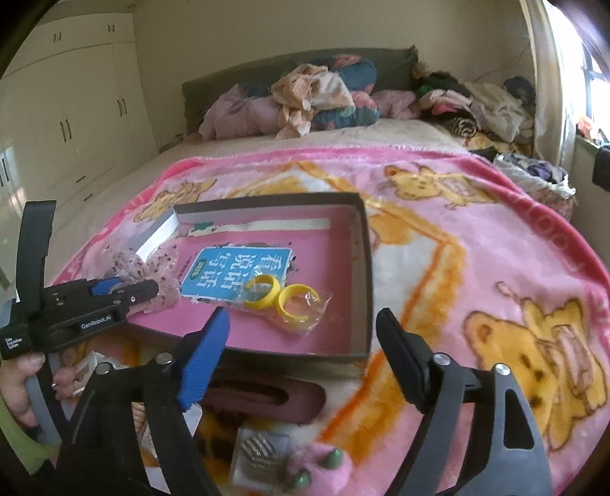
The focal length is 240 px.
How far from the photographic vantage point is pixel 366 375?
14.7cm

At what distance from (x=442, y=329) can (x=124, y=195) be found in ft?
3.519

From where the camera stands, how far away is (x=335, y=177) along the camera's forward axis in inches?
17.65

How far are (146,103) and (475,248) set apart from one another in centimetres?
326.4

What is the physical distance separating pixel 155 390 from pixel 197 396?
17 mm

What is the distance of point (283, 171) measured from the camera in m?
0.506

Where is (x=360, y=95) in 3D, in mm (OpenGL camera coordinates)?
(280, 750, -929)

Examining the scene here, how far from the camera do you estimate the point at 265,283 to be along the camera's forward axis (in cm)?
21.6

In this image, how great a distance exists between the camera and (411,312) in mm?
180

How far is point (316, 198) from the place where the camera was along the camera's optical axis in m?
0.313

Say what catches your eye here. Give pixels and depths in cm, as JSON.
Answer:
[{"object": "pink bear-print blanket", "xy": [477, 267], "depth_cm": 20.3}]

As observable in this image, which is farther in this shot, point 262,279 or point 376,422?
point 262,279

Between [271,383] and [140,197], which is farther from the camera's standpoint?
[140,197]

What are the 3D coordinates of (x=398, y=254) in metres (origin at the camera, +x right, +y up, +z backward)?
(0.106, -0.004, -0.245)

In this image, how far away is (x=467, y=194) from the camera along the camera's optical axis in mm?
339

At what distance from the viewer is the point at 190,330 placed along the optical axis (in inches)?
7.57

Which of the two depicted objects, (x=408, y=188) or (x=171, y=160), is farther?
(x=171, y=160)

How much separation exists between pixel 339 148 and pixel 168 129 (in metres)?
2.561
